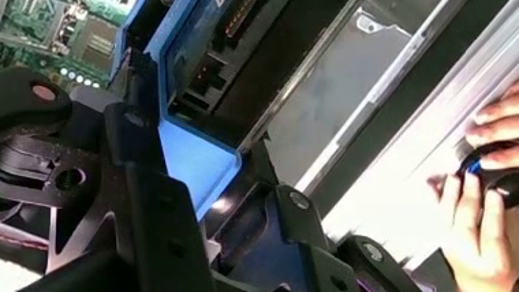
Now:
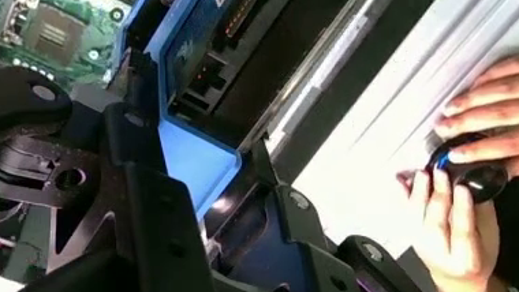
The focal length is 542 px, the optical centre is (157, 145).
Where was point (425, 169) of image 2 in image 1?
[456, 174]
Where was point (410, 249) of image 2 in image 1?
[437, 251]
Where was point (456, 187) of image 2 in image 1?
[488, 193]
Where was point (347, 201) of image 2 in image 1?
[378, 205]
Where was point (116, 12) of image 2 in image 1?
hidden
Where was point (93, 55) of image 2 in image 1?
hidden
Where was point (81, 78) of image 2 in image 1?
hidden
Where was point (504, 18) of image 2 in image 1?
out of view
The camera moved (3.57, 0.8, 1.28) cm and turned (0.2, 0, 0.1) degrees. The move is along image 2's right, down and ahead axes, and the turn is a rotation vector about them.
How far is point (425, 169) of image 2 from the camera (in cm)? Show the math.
Same point in image 1: (456, 174)
Lens distortion: small
Corrected for the turn = (456, 174) rotated by (-0.2, 0, -0.1) degrees = (456, 175)
Disparity in x = 456 − 425 = 31 px
Pixels from centre = 456 − 157 = 299 px
Depth = (focal length × move right − pixels from centre × move ahead) ÷ disparity = (542 × 3.57 − 299 × 1.28) ÷ 31 = (1934.94 − 382.72) ÷ 31 = 1552.22 ÷ 31 = 50.1 cm
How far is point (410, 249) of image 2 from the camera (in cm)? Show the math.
Same point in image 1: (437, 251)
Lens distortion: small
Corrected for the turn = (437, 251) rotated by (-0.2, 0, -0.1) degrees = (437, 252)
Disparity in x = 437 − 410 = 27 px
Pixels from centre = 437 − 157 = 280 px
Depth = (focal length × move right − pixels from centre × move ahead) ÷ disparity = (542 × 3.57 − 280 × 1.28) ÷ 27 = (1934.94 − 358.4) ÷ 27 = 1576.54 ÷ 27 = 58.4 cm
